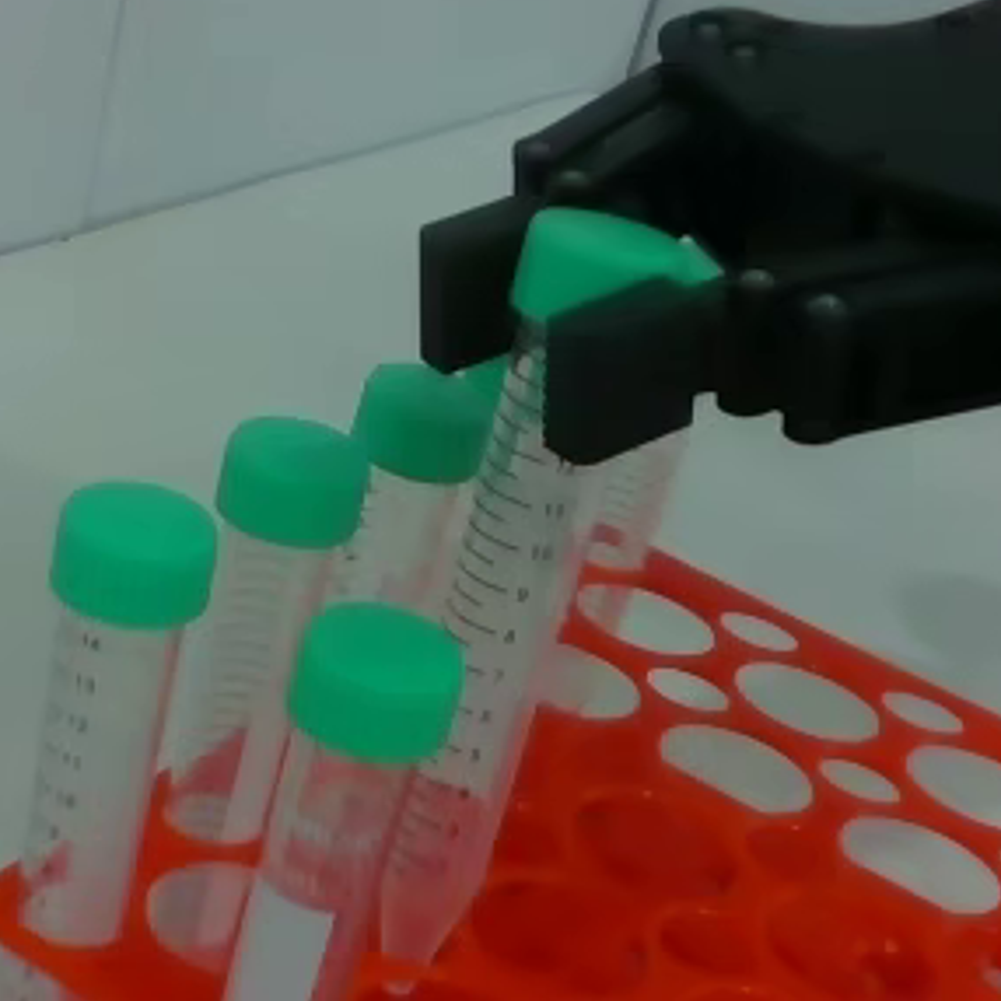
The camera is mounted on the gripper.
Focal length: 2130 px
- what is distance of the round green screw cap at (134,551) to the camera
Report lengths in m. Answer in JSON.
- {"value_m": 0.254}
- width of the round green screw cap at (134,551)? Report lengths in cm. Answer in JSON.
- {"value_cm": 1.8}
